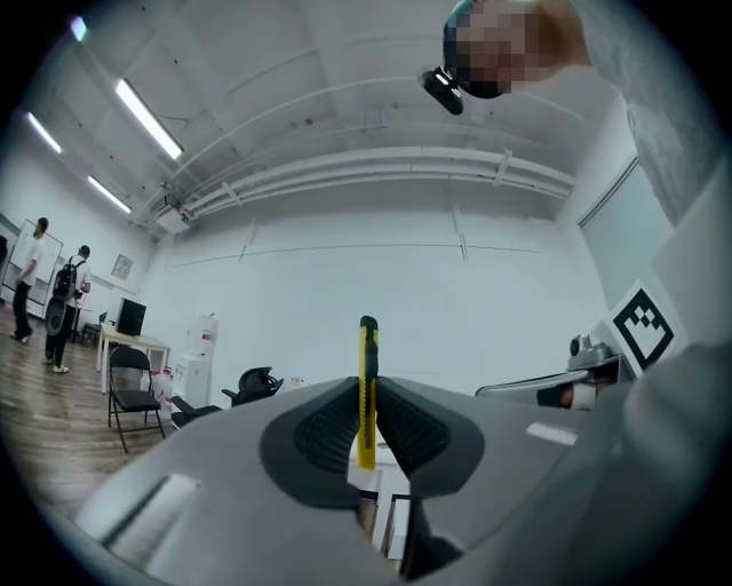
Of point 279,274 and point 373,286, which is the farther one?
point 279,274

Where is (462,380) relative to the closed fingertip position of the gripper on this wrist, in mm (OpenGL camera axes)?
(687, -586, -964)

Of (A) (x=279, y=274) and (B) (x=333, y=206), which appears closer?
(A) (x=279, y=274)

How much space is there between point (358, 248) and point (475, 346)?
130.6 cm

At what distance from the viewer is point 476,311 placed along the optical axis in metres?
1.237

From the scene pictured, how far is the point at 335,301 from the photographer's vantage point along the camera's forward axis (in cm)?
145.8

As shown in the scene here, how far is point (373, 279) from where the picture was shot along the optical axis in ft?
4.847

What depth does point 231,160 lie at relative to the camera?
1905 mm

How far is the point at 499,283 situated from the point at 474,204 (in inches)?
38.65

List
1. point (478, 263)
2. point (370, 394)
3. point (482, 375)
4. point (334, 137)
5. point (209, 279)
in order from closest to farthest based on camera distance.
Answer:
1. point (370, 394)
2. point (482, 375)
3. point (478, 263)
4. point (334, 137)
5. point (209, 279)

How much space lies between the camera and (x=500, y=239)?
1425mm

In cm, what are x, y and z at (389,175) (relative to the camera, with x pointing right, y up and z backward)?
(21.8, 110.3, -144.5)

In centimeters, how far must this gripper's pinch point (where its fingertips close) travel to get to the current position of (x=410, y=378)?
122.0

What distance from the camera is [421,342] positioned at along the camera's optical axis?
1.228 meters

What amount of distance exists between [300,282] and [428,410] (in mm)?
1673

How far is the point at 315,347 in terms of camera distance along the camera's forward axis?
1.338 meters

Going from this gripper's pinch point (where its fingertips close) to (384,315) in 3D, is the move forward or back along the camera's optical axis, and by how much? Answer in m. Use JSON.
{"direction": "forward", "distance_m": 1.241}

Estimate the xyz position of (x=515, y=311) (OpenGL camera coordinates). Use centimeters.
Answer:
(123.6, -16.4, -117.0)

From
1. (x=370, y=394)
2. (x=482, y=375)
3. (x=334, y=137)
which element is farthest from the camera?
(x=334, y=137)

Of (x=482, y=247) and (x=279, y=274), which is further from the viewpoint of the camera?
(x=279, y=274)

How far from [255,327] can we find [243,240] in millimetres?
1300

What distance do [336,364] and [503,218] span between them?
222.6 centimetres

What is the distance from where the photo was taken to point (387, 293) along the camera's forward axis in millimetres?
1414

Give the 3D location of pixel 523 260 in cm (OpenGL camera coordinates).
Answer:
(150.6, 30.6, -130.9)

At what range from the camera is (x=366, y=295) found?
1433mm

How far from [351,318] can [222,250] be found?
87.14 inches

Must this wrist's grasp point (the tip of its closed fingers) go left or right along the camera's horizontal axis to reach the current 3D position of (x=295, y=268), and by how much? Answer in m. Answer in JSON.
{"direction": "left", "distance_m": 0.720}
